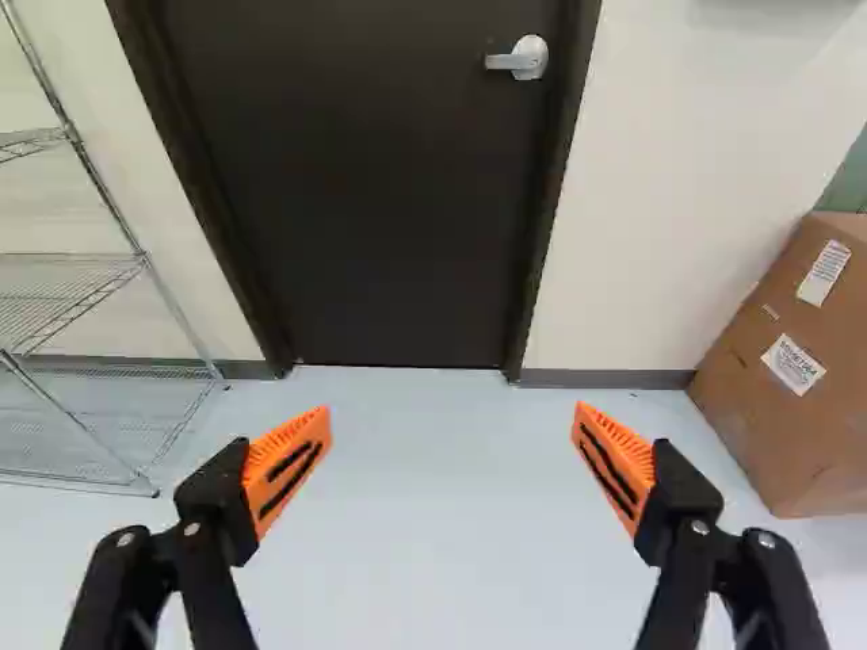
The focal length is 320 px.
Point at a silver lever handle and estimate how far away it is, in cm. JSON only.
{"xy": [520, 58], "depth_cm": 71.8}
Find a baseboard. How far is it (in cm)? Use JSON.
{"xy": [611, 381], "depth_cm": 134.4}
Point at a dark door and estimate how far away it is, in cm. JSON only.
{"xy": [365, 190], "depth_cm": 98.1}
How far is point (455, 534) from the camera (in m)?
0.97
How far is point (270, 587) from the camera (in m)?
0.87
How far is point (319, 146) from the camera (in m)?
0.90
